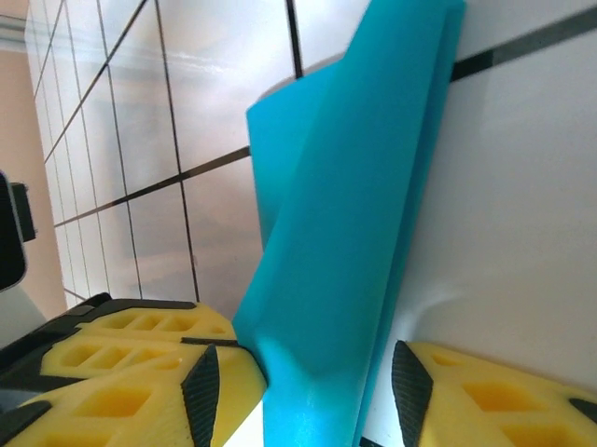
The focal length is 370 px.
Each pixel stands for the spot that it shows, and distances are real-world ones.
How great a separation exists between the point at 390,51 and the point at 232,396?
94 mm

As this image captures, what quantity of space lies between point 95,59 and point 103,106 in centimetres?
3.8

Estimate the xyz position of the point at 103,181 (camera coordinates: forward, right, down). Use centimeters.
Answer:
(31.5, -16.8, -4.0)

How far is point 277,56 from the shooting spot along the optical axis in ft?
0.402

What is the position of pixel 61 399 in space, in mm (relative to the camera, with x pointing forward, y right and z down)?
(66, -43, 31)

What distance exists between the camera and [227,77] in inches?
5.80

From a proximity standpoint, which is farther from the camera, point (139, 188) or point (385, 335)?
point (139, 188)

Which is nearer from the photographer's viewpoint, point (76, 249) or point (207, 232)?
point (207, 232)

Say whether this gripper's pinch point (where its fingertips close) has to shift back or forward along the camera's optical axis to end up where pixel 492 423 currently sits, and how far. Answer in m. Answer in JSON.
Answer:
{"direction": "back", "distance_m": 0.036}

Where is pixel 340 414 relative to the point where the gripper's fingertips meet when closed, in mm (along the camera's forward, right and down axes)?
(9, 10, 18)

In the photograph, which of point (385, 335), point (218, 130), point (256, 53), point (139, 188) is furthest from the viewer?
point (139, 188)

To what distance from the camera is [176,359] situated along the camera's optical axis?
0.081 meters

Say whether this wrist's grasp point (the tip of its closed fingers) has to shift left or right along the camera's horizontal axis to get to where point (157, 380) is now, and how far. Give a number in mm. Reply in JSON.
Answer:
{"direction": "left", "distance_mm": 30}

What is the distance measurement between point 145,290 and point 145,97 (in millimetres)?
132

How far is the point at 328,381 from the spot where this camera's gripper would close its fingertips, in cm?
1.1

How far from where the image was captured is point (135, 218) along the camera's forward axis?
25.9 cm

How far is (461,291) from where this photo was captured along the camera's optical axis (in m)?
0.084

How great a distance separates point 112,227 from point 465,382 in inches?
12.09

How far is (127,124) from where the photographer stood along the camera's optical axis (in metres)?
0.247

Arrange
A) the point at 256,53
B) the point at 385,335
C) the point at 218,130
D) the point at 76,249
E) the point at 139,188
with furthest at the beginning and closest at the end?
the point at 76,249
the point at 139,188
the point at 218,130
the point at 256,53
the point at 385,335

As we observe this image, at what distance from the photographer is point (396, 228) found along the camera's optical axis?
88 millimetres

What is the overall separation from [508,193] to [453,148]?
0.015 metres

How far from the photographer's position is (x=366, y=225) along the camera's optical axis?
0.290 feet

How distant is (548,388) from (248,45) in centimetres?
13.3

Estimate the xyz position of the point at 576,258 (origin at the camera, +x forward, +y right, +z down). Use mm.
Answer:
(67, 51, 6)

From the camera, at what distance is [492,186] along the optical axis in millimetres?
76

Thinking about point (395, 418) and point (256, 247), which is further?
point (256, 247)
